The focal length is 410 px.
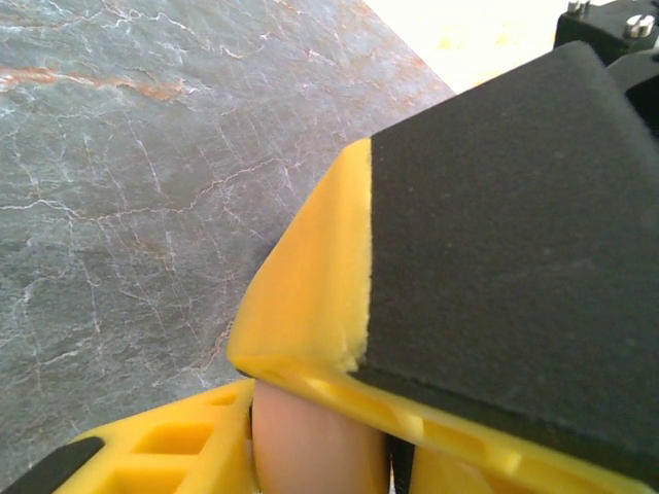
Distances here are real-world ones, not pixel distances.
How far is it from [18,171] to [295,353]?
4.64 inches

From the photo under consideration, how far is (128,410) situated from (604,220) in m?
0.126

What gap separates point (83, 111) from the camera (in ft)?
0.463

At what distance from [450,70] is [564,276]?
2.231 ft

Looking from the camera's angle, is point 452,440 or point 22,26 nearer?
point 452,440

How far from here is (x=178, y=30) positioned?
19.4 centimetres

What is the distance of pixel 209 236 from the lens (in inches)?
6.44

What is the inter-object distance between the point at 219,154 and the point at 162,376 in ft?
0.330

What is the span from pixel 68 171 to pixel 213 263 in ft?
0.191

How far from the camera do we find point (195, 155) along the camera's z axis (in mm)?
173

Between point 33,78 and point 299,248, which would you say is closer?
point 299,248

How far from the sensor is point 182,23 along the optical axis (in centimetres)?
19.8

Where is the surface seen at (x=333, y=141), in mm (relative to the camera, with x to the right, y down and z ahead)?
(6, -71, 271)

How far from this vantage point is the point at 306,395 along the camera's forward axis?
0.056m

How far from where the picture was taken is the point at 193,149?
0.173 metres

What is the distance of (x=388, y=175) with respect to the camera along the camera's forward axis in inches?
2.11

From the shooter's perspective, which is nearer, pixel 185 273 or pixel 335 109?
pixel 185 273

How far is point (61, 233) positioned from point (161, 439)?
0.085m

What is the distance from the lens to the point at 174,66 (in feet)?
0.600

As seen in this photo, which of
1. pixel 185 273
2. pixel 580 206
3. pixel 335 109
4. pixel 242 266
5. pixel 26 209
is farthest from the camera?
pixel 335 109

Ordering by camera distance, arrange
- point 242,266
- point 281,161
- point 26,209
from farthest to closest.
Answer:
point 281,161
point 242,266
point 26,209

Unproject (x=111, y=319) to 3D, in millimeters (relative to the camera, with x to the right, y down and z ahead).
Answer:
(-65, 22, 124)

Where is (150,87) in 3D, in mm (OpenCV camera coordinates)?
(-72, -67, 168)
